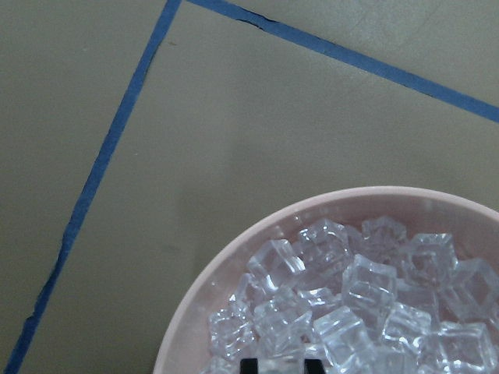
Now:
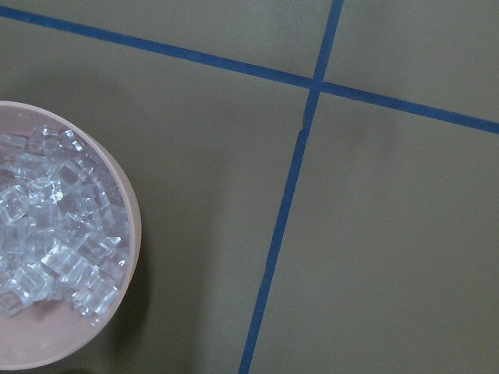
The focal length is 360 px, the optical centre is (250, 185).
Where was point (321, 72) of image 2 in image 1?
out of view
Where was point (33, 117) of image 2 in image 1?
[442, 216]
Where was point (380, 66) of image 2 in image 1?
out of view
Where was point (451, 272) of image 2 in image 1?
out of view
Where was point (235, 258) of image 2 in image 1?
out of view
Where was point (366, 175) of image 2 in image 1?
out of view
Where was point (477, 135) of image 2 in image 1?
out of view
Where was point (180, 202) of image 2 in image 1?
out of view
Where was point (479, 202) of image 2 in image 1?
out of view
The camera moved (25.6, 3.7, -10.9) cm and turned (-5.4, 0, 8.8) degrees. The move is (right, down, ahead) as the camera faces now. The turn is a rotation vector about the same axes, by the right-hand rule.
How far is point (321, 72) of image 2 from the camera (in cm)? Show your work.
In image 1: out of view, so can't triangulate
Depth ~ 34.5 cm
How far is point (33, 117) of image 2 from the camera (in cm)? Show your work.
In image 1: (442, 216)
Lens distortion: small
Corrected for the turn = (442, 216) rotated by (5.4, 0, -8.8) degrees = (442, 152)
Disparity in x = 442 - 33 = 409 px
Pixels from centre = 442 - 250 = 192 px
Depth = (focal length * move right - pixels from centre * move ahead) / disparity = (360 * 25.6 - 192 * (-10.9)) / 409 = (9216 - (-2092.8)) / 409 = 11308.8 / 409 = 27.6 cm
